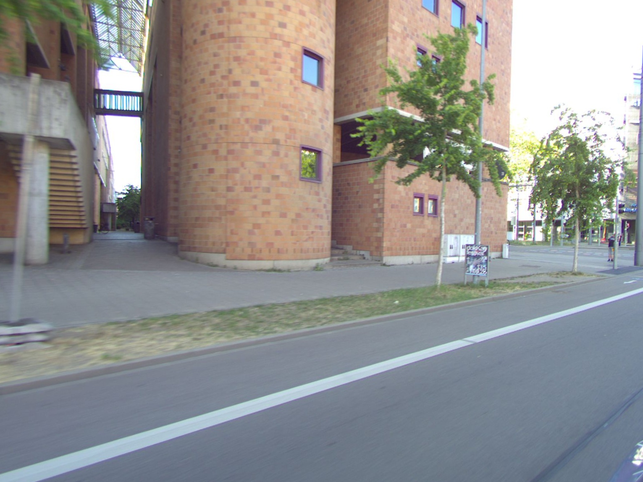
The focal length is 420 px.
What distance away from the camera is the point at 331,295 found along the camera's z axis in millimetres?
9486

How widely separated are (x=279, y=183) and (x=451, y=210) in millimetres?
10805

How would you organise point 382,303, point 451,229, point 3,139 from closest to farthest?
1. point 382,303
2. point 3,139
3. point 451,229

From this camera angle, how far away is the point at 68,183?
558 inches

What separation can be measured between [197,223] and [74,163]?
4292mm

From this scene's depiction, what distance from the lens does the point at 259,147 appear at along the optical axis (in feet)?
45.7

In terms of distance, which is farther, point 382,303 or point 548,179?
point 548,179

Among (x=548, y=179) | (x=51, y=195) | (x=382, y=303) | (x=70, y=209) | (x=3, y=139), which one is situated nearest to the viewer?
(x=382, y=303)

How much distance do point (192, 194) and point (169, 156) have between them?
6131 mm

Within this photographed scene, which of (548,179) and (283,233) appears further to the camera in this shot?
(548,179)

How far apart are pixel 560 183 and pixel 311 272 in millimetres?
11084

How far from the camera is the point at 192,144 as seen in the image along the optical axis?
1446 cm

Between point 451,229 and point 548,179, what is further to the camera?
point 451,229

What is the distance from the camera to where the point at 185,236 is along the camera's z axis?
584 inches

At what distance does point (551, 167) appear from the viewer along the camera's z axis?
55.0 feet

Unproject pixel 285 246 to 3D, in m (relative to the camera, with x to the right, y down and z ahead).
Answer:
(-1.24, 0.17, 14.29)

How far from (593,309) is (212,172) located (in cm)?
1138

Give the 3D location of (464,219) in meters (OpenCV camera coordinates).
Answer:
(7.55, -1.08, 22.20)

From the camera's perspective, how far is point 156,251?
16.2 m

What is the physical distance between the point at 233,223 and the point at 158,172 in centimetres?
1242

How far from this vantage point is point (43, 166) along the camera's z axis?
38.3 feet

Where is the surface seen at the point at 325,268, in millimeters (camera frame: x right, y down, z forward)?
(147, 970, 15124)

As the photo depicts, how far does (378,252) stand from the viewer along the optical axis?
17970 mm
